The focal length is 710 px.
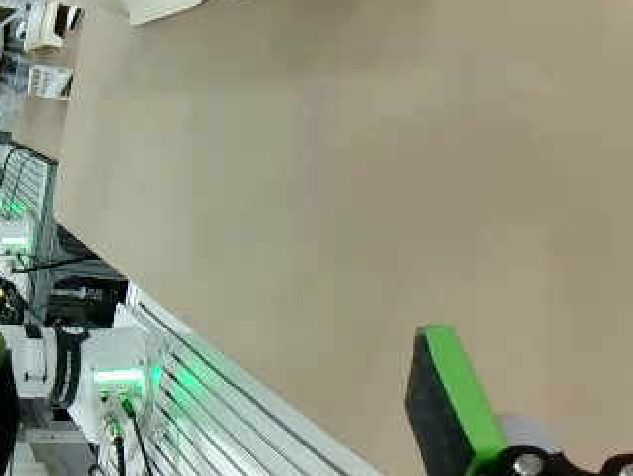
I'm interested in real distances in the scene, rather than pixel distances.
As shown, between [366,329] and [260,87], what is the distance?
245 millimetres

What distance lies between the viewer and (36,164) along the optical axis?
7.429ft

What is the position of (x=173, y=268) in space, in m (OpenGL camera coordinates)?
(-0.139, -0.031, -0.689)

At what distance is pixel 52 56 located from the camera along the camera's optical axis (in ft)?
7.392

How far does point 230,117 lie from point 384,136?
0.222 metres

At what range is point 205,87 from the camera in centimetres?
67.1

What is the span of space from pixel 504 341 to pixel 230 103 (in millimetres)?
369

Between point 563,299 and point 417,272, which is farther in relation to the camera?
point 417,272

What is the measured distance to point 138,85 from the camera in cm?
85.1

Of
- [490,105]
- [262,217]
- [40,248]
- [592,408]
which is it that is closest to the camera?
[592,408]

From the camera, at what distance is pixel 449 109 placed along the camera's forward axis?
1.286ft

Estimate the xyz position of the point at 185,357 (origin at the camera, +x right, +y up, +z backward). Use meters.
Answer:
(-0.181, -0.170, -0.979)

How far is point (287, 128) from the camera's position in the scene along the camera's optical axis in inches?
21.08

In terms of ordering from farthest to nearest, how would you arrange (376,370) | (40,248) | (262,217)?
1. (40,248)
2. (262,217)
3. (376,370)

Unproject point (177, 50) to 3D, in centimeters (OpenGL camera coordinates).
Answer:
(-15.1, 20.6, -75.1)

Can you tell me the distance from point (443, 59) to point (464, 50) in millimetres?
18

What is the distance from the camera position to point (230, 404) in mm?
865

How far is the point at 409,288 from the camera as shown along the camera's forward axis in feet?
1.336

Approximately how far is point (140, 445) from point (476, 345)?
791mm

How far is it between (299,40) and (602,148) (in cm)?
29.3

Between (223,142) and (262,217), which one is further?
(223,142)

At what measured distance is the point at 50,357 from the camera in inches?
39.18

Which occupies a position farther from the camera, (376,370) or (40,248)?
(40,248)
